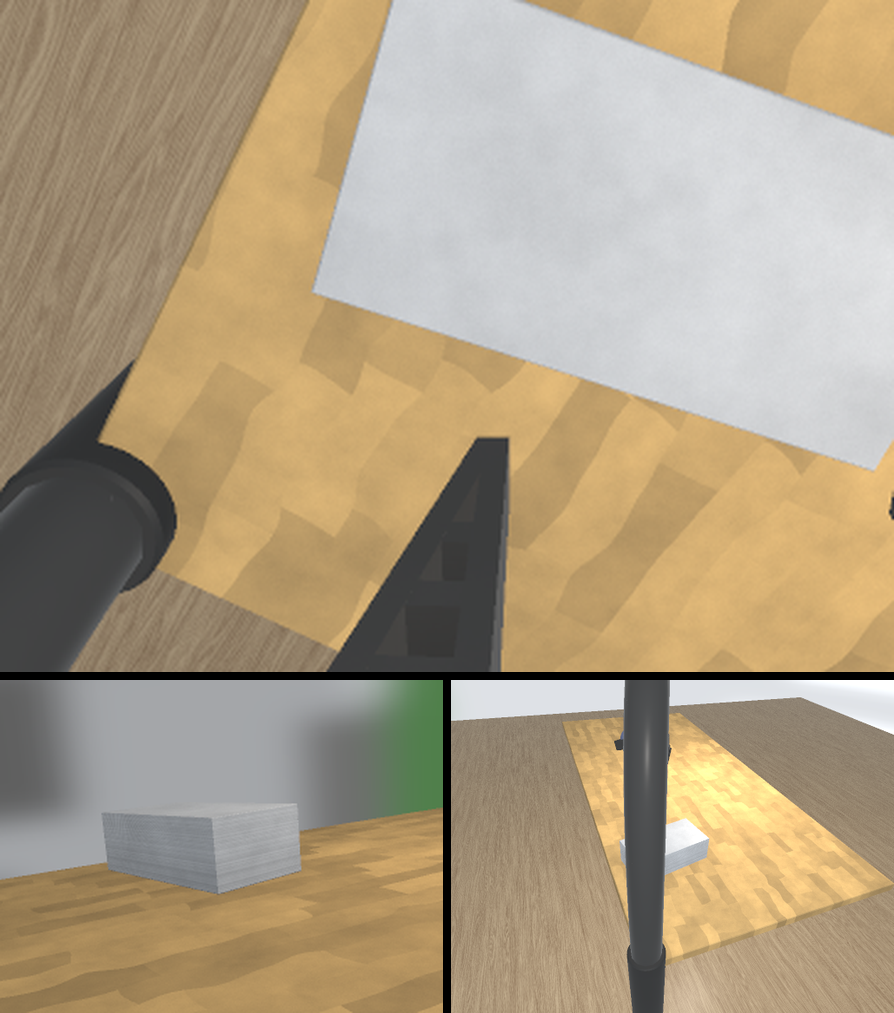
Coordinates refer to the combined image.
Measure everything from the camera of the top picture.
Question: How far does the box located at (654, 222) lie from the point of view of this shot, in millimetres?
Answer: Somewhere near 274mm.

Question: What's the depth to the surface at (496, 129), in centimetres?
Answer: 26.4cm.

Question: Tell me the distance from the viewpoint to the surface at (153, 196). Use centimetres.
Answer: 126.6cm or so.

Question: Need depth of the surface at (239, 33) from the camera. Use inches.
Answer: 45.0in from the camera.

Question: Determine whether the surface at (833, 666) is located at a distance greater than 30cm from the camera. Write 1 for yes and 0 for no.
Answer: 1

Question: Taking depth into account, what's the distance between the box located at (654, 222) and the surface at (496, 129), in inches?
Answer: Roughly 2.7in.

